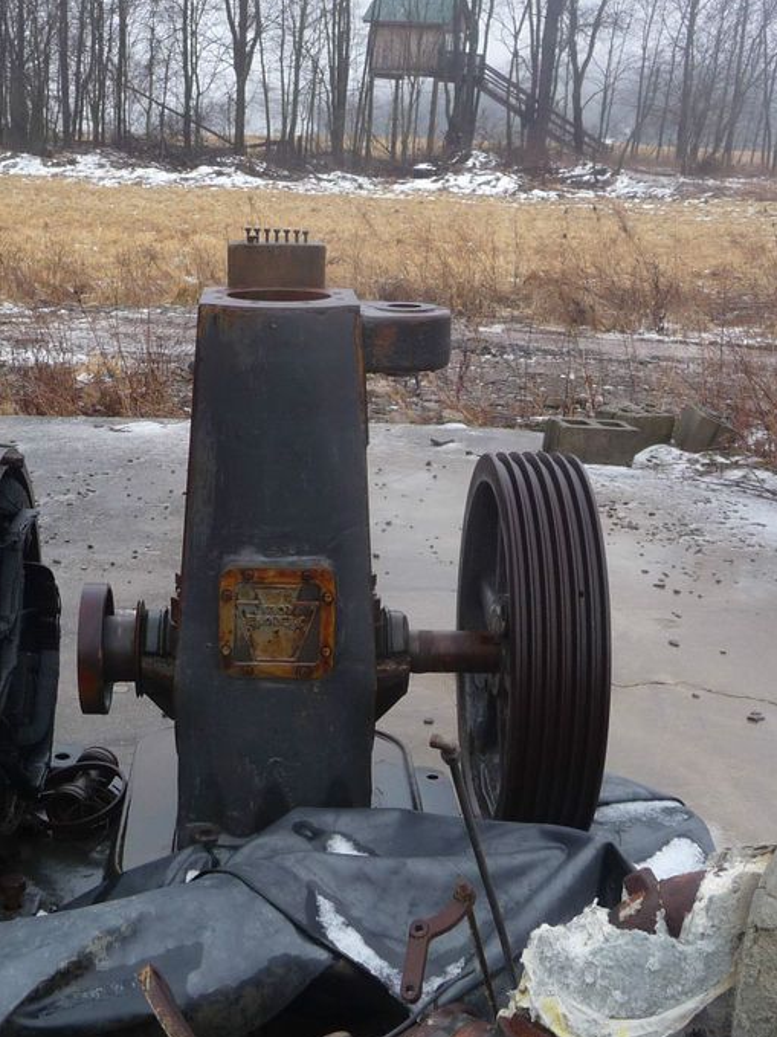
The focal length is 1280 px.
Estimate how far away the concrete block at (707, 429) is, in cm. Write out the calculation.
Endpoints: (672, 429), (734, 429)
Physical size ≈ 38.2 cm
Size in pixels = 734 − 672 = 62 px
Distance = focal length × physical size / size in pixels = 1280 × 38.2 / 62 = 788.6 cm
